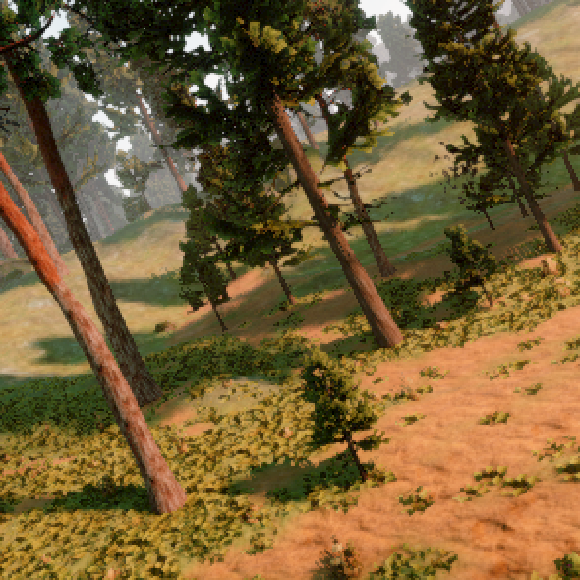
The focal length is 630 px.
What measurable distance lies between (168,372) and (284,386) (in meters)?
9.45

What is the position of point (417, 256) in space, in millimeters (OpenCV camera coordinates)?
(6967, -2028, 38956)

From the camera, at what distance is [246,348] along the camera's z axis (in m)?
33.7

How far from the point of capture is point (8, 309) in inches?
2166

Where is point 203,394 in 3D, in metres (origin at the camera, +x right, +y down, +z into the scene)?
(-3.83, 4.38, 26.54)

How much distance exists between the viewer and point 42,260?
55.5ft

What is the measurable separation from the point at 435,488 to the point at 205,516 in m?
5.93

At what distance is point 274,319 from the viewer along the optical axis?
37.6 m

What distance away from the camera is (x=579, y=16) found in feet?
245

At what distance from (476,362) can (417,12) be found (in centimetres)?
1637

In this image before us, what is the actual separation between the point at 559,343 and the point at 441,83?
1355 cm

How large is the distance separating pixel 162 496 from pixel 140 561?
2.39m

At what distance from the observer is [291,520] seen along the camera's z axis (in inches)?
640

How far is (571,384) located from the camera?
19.3m

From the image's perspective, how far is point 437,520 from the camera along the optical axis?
576 inches

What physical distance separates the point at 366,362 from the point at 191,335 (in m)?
18.6

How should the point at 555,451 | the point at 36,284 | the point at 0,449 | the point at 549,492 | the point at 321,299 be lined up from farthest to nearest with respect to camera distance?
1. the point at 36,284
2. the point at 321,299
3. the point at 0,449
4. the point at 555,451
5. the point at 549,492

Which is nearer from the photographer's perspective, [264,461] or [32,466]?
[264,461]

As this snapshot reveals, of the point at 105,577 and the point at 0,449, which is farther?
the point at 0,449

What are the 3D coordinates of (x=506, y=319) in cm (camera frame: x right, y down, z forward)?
(786, 106, 2631)

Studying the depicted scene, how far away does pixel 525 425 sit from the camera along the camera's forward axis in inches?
696

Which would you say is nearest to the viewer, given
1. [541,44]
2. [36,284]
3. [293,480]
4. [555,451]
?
[555,451]

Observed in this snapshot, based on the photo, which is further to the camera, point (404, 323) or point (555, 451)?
point (404, 323)
